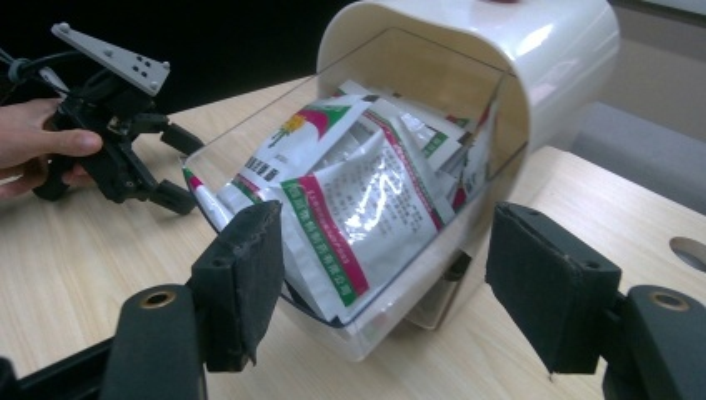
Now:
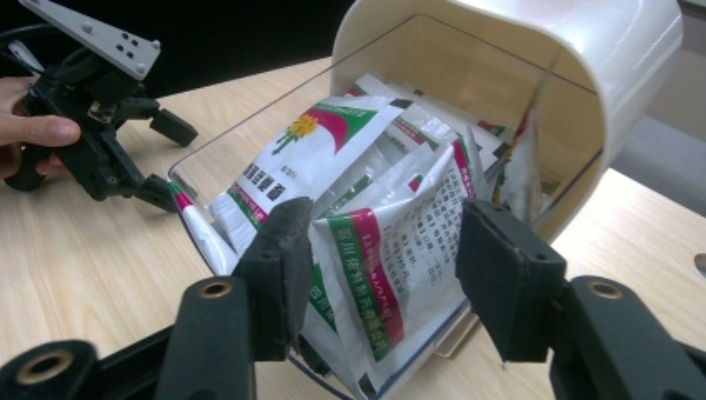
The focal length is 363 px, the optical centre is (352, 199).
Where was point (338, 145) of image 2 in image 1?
[321, 134]
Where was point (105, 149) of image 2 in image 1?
[123, 157]
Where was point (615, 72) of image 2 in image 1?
[537, 64]
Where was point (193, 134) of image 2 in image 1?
[199, 144]
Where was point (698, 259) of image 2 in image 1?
[673, 242]
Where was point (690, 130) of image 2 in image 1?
[682, 130]
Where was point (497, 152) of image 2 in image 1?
[460, 140]
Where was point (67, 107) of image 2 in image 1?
[90, 122]
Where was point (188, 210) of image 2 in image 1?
[200, 189]
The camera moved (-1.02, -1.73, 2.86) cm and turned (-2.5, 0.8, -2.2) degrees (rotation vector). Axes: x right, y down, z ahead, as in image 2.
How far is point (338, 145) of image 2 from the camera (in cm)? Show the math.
Match in image 1: (321, 134)
Lens distortion: small
Corrected for the turn = (321, 134) rotated by (2.5, -0.8, 2.2) degrees = (318, 116)
Disparity in y = 116 - 145 = -29 px
Pixels from centre = 116 - 199 = -83 px
Depth = (focal length * move down - pixels from centre * move ahead) / disparity = (363 * (-1.73) - (-83) * 2.86) / (-29) = (-627.99 - (-237.38)) / (-29) = -390.61 / (-29) = 13.5 cm
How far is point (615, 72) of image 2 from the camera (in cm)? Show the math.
Match in image 1: (537, 64)
Lens distortion: small
Corrected for the turn = (537, 64) rotated by (2.5, -0.8, 2.2) degrees = (539, 54)
Disparity in x = 539 - 615 = -76 px
Pixels from centre = 539 - 352 = 187 px
Depth = (focal length * move right - pixels from centre * move ahead) / disparity = (363 * (-1.02) - 187 * 2.86) / (-76) = (-370.26 - 534.82) / (-76) = -905.08 / (-76) = 11.9 cm
